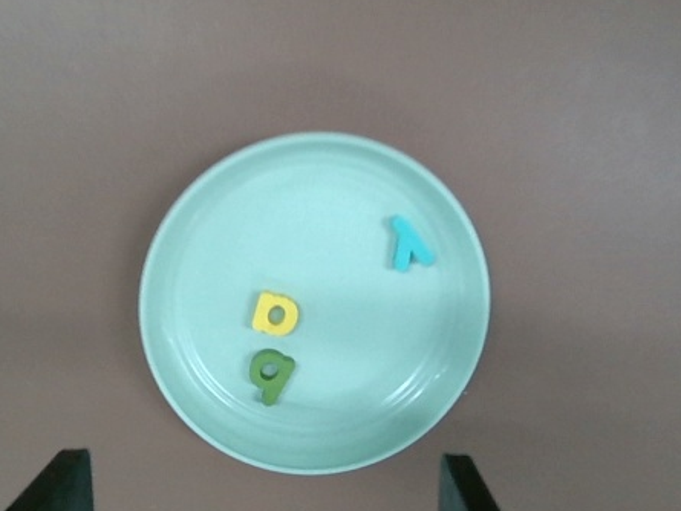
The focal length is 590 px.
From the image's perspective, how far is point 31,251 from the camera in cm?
33.5

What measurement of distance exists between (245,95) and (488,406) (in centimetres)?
24.6

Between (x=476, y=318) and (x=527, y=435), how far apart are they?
0.10 m

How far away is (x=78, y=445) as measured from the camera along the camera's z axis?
0.36 m

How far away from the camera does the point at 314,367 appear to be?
0.36 meters

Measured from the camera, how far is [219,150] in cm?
33.8

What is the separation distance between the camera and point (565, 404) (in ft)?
1.29

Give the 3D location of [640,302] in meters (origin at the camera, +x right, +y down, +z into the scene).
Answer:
(0.191, 0.030, 0.386)

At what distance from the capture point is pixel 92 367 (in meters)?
0.35

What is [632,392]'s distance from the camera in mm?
396

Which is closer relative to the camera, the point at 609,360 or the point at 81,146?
the point at 81,146

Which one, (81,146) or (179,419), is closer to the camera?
(81,146)

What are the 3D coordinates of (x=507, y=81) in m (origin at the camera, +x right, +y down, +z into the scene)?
(0.098, -0.102, 0.352)

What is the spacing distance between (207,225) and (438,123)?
0.15 meters

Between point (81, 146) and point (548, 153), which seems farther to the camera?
point (548, 153)

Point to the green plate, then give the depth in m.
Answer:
(306, 210), 0.345 m

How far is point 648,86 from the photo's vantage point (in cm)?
36.3

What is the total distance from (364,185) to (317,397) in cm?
13.3
